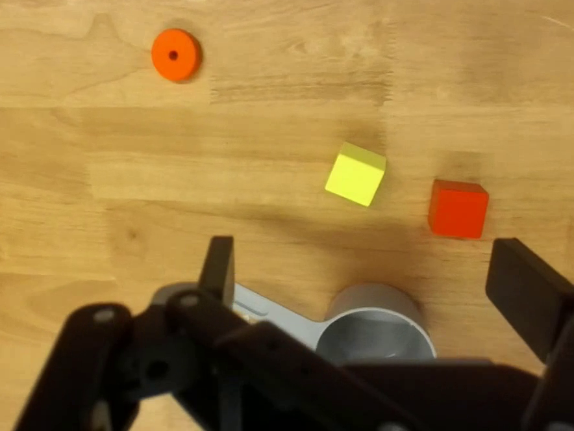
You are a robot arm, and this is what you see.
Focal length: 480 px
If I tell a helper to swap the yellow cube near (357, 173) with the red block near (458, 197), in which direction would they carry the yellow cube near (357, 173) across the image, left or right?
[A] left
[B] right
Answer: B
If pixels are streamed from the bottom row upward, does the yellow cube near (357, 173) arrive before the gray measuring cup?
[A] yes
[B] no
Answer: B
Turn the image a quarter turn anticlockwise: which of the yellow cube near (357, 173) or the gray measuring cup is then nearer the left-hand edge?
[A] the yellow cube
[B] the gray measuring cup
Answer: A
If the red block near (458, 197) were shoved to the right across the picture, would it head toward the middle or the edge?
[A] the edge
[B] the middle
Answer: A
